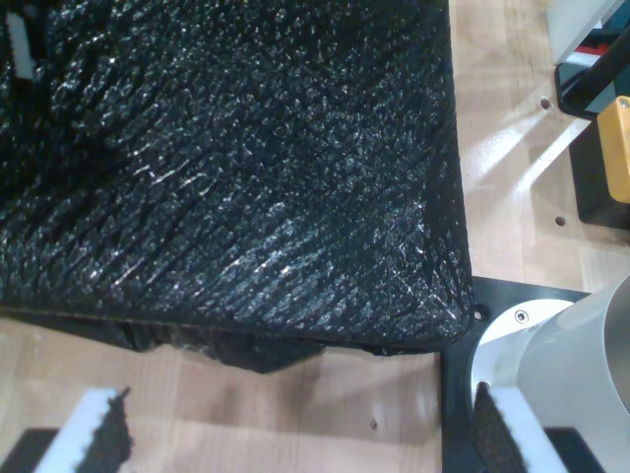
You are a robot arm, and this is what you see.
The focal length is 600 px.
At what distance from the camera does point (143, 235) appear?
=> about 25.8 centimeters
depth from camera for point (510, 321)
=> about 36.0 centimeters
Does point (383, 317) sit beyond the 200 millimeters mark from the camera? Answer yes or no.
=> yes
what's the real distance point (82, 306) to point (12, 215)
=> about 4.9 centimeters
